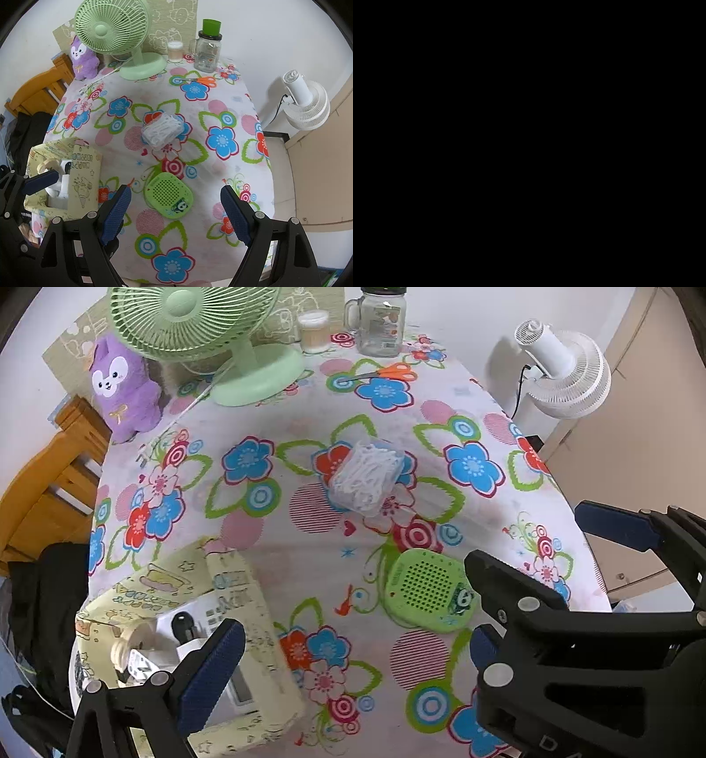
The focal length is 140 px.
the spot at pixel (139, 231)-to-spot at pixel (196, 112) depth gap:
10.1 cm
direct distance the spot at pixel (176, 65)–the green speaker at pixel (169, 197):
42.9 cm
camera depth of the spot at pixel (77, 173):
18.7 cm
d(the spot at pixel (139, 231), the spot at pixel (77, 173)):
16.0 cm
the spot at pixel (176, 65) vs the green speaker at pixel (169, 197) nearer:
The green speaker at pixel (169, 197)
the spot at pixel (110, 181) z-depth:
26.8 cm
